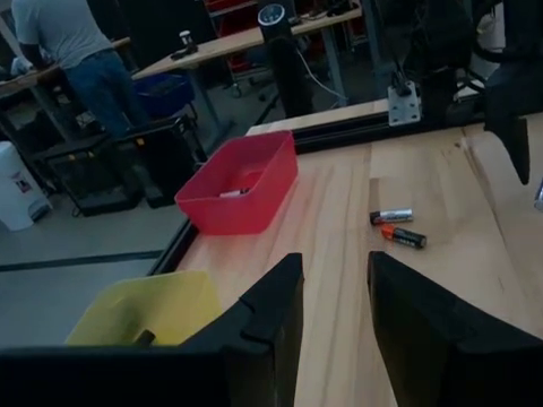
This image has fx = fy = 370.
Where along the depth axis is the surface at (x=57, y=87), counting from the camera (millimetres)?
It's 3289 mm away.

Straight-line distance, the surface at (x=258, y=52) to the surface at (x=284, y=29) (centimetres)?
Around 207.4 cm, point to point.

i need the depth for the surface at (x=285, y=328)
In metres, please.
It's roughly 0.065 m from the lens.

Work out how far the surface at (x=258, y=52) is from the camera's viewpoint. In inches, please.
I'd estimate 136.8 in.

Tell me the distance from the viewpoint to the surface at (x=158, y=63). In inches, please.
122.7 in, roughly.

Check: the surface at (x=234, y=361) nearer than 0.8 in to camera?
nope

